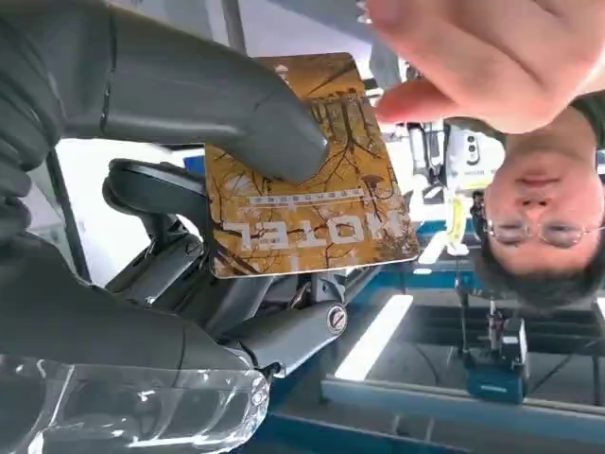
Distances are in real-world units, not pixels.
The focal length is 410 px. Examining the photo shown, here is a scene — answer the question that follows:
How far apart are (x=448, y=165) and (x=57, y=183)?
2977mm

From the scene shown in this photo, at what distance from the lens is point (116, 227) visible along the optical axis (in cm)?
312.8

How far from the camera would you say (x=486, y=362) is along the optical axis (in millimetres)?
1914

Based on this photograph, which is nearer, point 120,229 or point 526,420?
point 526,420

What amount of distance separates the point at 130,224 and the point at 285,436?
6.491 ft

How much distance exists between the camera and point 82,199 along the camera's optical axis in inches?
123.60

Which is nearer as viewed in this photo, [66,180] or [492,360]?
[492,360]

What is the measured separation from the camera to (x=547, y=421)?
187.4 centimetres

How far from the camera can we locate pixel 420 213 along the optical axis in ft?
18.668

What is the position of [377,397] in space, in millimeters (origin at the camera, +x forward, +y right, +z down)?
(2344, 437, 992)

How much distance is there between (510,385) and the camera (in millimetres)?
1818

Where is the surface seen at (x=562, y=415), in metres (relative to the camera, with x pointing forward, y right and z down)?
(1.842, 1.211, 0.878)

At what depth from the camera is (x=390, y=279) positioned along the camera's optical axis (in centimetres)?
425.1

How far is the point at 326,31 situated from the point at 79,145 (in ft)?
6.920

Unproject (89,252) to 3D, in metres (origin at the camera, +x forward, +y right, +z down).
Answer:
(3.217, -1.667, 0.197)

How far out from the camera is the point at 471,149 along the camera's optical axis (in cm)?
174.2

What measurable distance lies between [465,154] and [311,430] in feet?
5.286

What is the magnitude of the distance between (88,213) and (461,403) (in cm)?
286.7

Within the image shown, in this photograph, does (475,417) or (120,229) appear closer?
(475,417)

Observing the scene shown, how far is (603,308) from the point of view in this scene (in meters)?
2.637

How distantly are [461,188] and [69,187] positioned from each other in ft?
9.407
